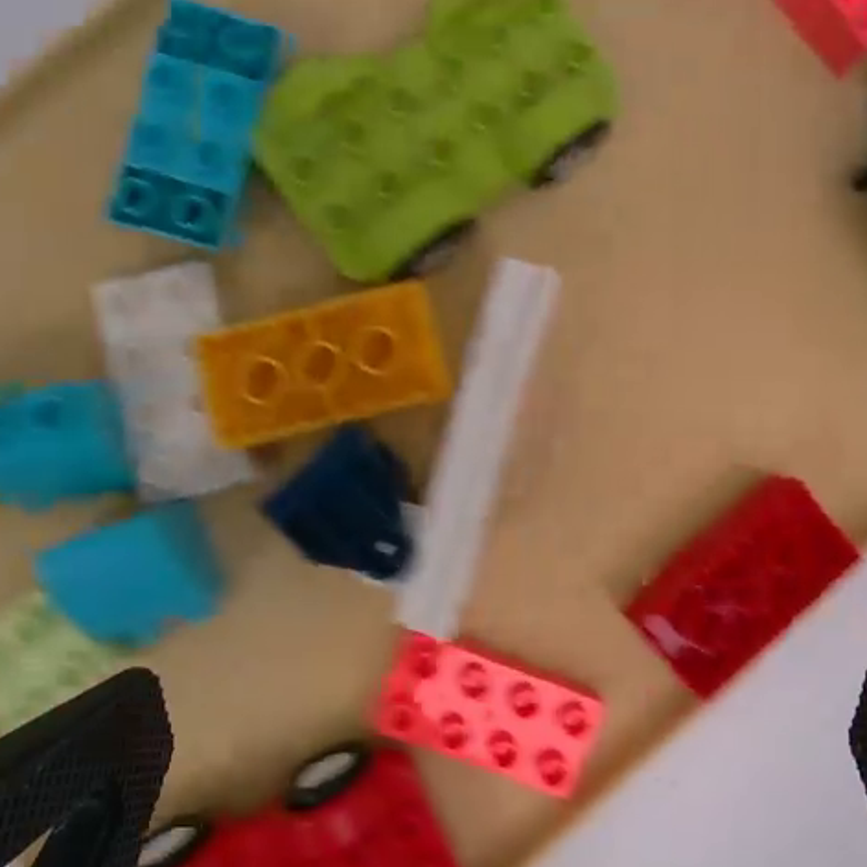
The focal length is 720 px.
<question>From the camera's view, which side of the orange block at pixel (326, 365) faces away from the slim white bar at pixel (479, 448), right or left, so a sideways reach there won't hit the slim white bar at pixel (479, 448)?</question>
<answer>left</answer>
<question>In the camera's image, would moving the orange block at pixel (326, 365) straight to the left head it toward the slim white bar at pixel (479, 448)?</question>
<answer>no</answer>
